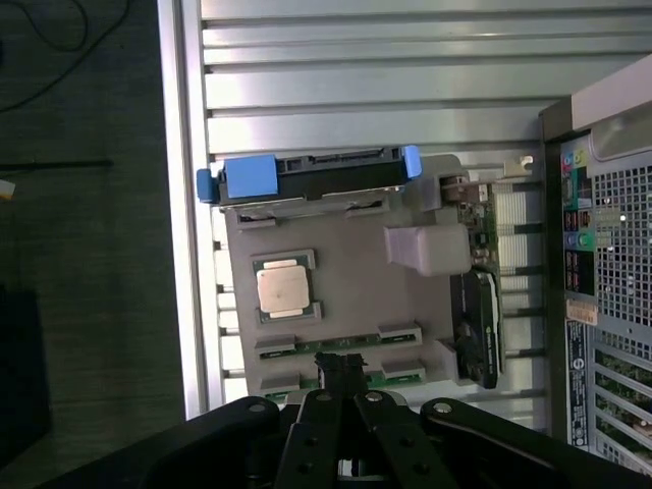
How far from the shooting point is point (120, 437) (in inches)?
48.38

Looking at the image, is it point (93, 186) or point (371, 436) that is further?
point (93, 186)

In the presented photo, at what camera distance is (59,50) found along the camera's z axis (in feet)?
3.905

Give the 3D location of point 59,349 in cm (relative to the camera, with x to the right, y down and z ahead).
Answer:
(-81.2, 30.8, 121.3)

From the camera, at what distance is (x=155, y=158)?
1199mm

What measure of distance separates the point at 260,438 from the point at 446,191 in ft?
0.911

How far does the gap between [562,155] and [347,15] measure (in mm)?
232

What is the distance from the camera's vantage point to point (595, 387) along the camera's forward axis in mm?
360

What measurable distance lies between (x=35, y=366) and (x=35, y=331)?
0.344 ft

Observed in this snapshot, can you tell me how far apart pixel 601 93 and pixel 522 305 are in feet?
0.628

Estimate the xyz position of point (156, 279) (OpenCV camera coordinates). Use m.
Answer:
(-0.511, 0.092, 1.211)

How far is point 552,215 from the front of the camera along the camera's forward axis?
362mm

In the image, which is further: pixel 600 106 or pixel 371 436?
pixel 600 106

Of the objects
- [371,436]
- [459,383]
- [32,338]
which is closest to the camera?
[371,436]

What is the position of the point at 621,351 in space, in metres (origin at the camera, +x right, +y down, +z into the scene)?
(0.238, 0.083, 0.318)

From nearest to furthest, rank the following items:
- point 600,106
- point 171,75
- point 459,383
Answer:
1. point 600,106
2. point 459,383
3. point 171,75

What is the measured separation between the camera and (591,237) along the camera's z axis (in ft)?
1.077

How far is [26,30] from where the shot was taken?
1187 mm

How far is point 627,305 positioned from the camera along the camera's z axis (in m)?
0.294

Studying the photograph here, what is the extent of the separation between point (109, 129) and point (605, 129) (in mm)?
1270

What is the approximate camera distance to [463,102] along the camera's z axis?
371 millimetres

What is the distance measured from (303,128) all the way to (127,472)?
0.331 meters
